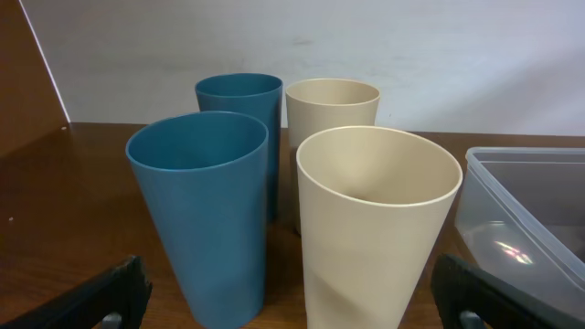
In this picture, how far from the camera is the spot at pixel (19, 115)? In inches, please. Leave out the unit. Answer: 21.9
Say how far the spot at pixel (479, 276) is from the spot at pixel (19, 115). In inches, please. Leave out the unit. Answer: 29.6
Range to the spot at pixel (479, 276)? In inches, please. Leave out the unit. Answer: 2.9
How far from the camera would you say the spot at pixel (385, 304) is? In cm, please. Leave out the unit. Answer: 17.0
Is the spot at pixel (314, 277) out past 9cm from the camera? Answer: Yes
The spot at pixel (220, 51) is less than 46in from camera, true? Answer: Yes
